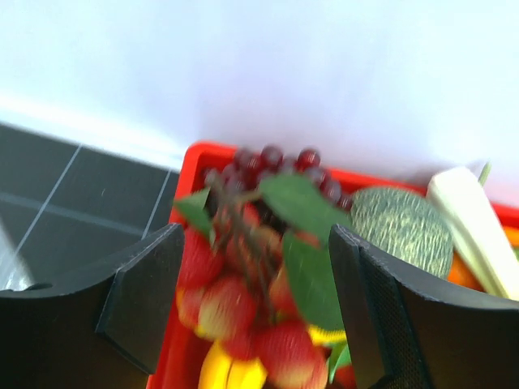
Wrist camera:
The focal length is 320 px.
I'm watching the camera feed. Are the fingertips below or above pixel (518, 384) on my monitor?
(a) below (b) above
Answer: (b)
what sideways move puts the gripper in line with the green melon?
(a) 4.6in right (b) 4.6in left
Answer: (a)
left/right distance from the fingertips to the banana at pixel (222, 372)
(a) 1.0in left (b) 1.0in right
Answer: (a)
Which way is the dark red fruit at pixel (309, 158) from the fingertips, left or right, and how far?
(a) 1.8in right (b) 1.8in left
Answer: (a)
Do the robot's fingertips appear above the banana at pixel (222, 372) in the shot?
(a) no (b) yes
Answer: (b)
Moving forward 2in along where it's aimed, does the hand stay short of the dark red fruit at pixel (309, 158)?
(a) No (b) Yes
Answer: (b)
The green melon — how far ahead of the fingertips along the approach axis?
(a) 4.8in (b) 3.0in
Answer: (b)
